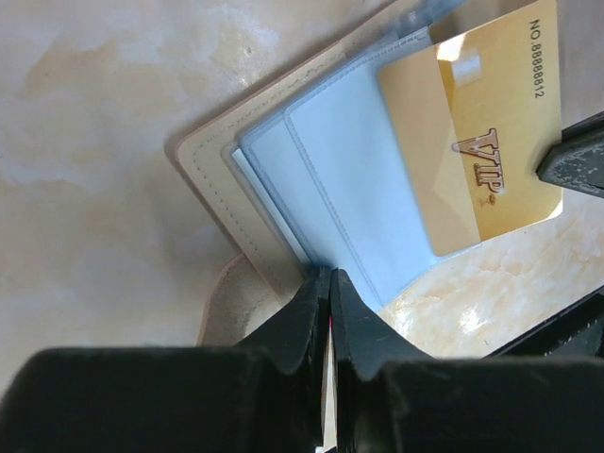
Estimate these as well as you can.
**How far away from the viewer does pixel 24,199 sit? Measure in cm. A rough figure will do.**
10 centimetres

**Measure pixel 94,344 to pixel 575,180, straight line. Measure in cm. A rough figure will do.**
17 centimetres

**Order pixel 462,209 and pixel 94,344 by distance to the camera: which is closest?**
Pixel 94,344

**Tell me the distance from the viewpoint to pixel 584,126. Measure in cm. A rough figure will do.**
13 centimetres

**How far into the scene is pixel 575,180, counting from the camera? Measure in cm. A rough figure will do.**
14 centimetres

**Let me know the depth of pixel 293,184. Measure in cm. A rough figure will do.**
13 centimetres

